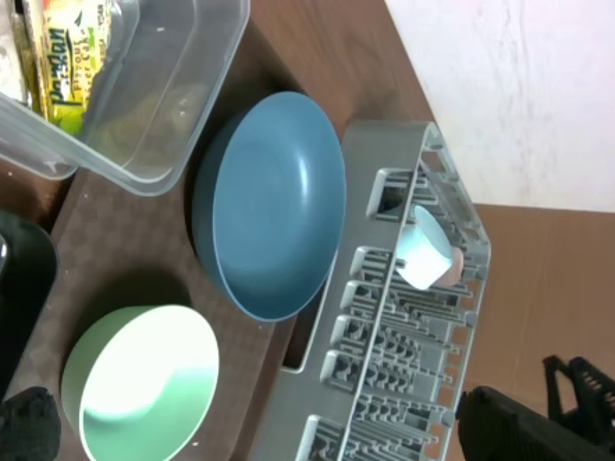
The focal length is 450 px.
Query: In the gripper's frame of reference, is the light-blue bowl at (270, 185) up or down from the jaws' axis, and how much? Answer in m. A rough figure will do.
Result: down: 0.07
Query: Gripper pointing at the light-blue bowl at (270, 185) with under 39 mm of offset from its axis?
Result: no
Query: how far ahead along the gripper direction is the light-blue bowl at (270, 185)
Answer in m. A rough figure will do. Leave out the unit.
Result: 0.36
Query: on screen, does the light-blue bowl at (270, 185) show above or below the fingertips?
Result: above
